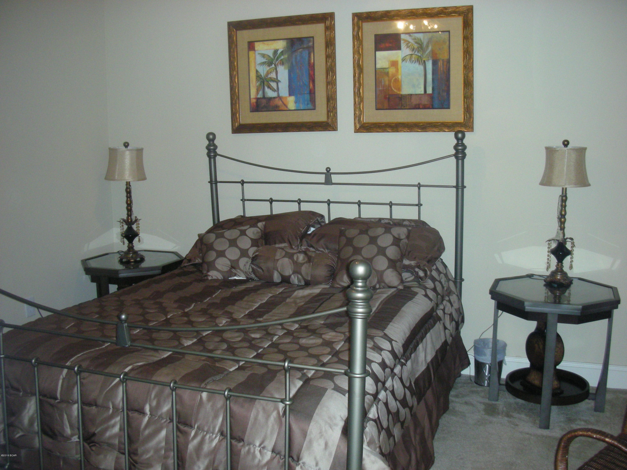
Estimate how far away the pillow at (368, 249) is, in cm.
324.4
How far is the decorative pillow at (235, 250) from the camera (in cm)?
346.6
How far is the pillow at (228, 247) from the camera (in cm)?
346.6
